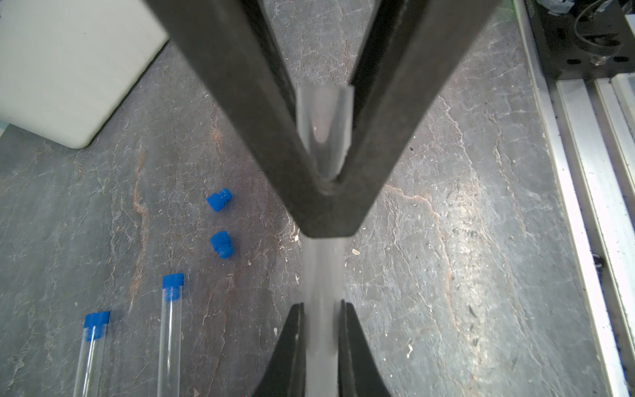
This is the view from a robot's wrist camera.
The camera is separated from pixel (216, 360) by 0.181 m.
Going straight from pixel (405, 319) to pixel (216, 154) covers 0.242 m.
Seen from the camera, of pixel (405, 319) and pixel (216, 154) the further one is pixel (216, 154).
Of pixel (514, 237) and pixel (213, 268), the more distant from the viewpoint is pixel (213, 268).
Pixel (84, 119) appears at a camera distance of 0.275 m.
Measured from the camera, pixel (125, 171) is 0.269 m away.
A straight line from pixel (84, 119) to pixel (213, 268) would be 0.255 m long.
